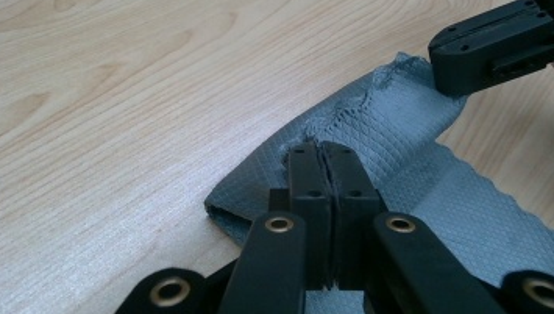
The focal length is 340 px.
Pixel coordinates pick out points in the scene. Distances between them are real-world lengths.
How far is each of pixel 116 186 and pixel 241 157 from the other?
5.6 cm

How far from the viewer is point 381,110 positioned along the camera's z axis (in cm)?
11.6

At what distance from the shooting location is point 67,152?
5.97 inches

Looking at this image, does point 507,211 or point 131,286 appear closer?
point 131,286

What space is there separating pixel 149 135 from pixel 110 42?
0.216ft

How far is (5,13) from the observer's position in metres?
0.186

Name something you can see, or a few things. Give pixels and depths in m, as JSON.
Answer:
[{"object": "cloth", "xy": [392, 128], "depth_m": 0.113}]

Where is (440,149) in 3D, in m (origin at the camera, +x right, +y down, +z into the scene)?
(0.091, -0.004, 0.184)

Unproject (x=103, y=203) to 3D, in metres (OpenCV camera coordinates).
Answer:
(-0.072, 0.019, 0.143)

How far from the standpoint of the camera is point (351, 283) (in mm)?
80

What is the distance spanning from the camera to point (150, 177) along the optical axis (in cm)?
15.2

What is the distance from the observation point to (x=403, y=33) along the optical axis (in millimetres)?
237

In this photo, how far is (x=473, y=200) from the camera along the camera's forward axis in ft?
0.558

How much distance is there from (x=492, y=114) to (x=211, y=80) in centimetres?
17.5

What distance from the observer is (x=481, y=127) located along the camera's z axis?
202 millimetres

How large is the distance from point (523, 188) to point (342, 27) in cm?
14.8

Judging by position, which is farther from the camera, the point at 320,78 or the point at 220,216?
the point at 320,78

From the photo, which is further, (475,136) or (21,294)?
(475,136)
